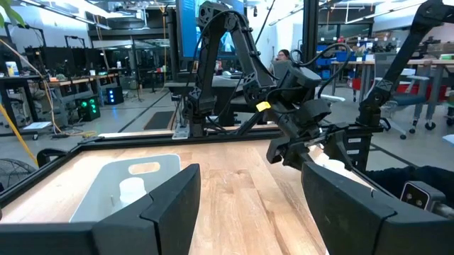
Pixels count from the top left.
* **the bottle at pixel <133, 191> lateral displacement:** left by 15 centimeters
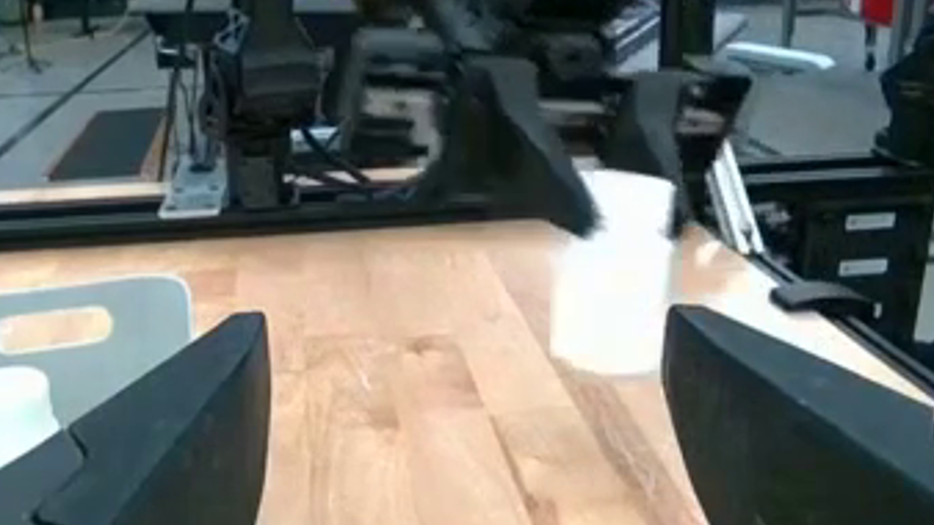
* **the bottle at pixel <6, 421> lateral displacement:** left by 16 centimeters
